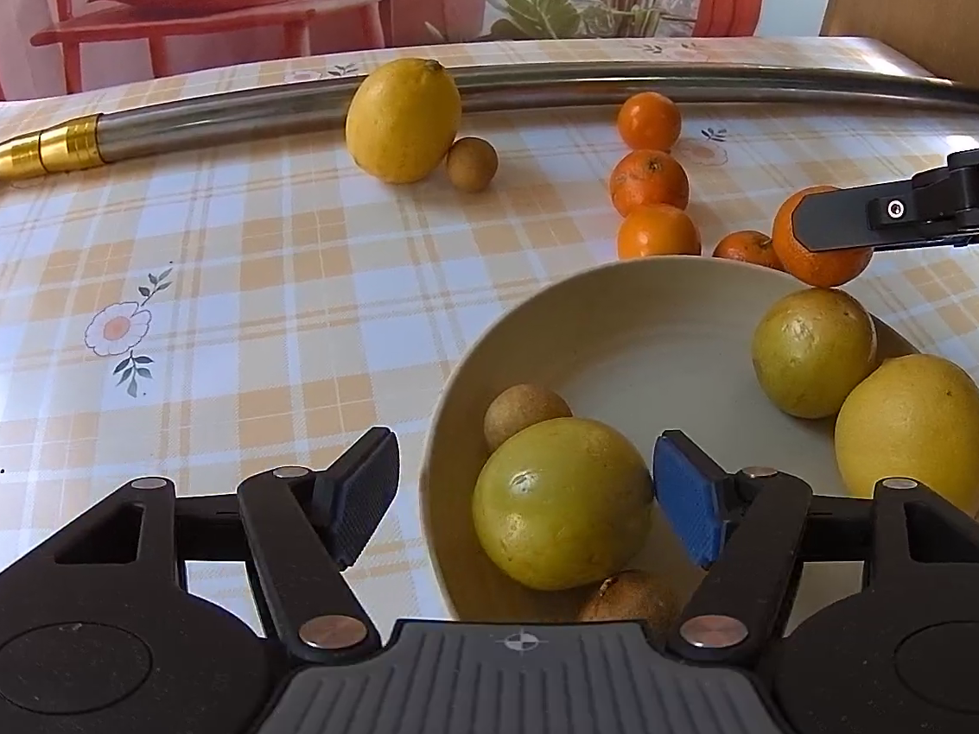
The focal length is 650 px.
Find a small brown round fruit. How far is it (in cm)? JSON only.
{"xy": [470, 166], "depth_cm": 30.6}
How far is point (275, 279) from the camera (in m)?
0.263
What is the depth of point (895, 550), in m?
0.069
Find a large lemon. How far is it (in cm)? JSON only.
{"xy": [403, 111], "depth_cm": 28.2}
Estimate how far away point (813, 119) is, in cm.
42.3
